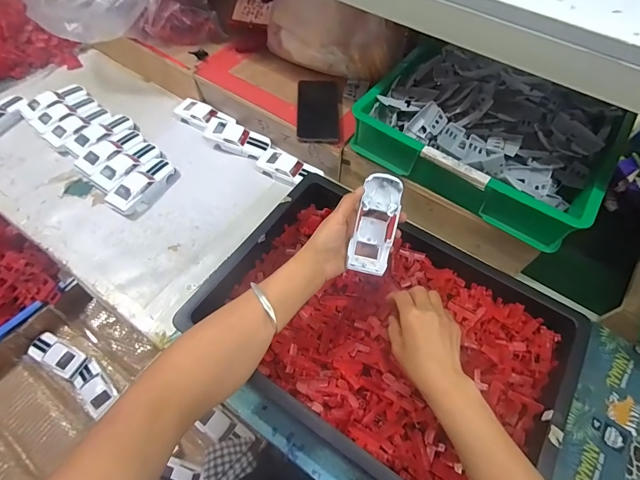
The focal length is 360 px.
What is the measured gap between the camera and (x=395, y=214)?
47.4 centimetres

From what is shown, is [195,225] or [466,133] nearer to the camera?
[466,133]

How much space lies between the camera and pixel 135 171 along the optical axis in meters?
0.67

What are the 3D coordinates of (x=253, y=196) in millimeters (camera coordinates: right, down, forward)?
(-125, -83, 684)

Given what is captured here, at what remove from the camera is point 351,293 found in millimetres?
548

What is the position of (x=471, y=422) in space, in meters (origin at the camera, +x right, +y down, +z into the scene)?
(0.150, 0.180, 0.359)

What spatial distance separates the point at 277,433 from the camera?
47.2 centimetres

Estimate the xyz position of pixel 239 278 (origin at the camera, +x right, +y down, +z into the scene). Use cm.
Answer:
(-11.5, 5.5, 51.6)

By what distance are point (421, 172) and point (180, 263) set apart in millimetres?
419

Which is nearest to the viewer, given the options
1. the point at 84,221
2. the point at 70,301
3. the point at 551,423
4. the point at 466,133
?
the point at 551,423

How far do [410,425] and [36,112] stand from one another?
887mm

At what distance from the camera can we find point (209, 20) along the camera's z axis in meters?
0.77

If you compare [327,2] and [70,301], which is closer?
[327,2]

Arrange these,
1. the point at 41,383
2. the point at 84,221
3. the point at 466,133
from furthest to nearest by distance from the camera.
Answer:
the point at 41,383
the point at 84,221
the point at 466,133

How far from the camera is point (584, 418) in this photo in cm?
49.4

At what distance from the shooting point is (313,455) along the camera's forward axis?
1.497ft

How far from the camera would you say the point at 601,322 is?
1.833 ft

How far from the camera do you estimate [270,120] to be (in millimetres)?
701

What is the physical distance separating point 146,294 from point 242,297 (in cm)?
22.6

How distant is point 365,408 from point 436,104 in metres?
0.45

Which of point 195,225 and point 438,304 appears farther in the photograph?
point 195,225

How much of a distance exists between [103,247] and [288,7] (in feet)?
1.79

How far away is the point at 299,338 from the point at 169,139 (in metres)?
0.50
